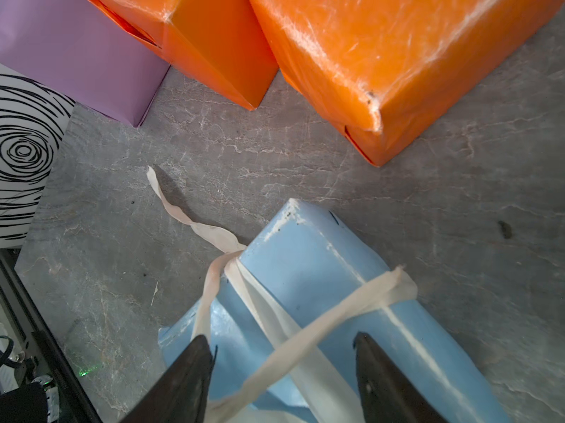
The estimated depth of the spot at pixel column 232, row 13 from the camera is 0.166m.
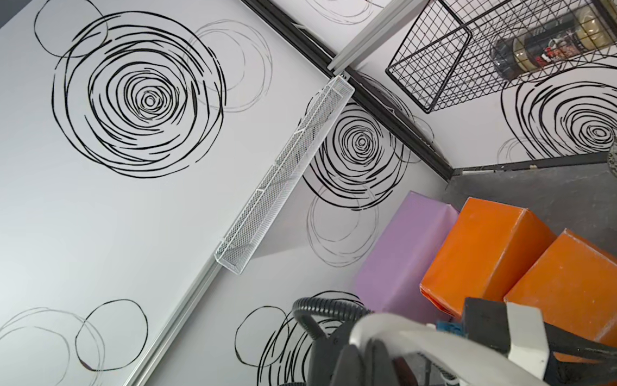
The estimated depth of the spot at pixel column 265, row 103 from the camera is 0.863m.
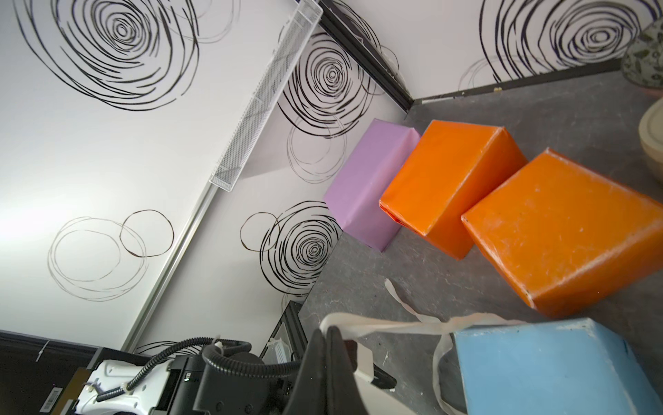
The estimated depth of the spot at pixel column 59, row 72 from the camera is 0.472m.
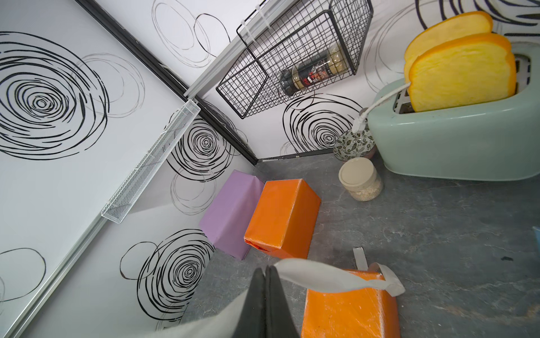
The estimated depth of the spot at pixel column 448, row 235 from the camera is 0.332m.
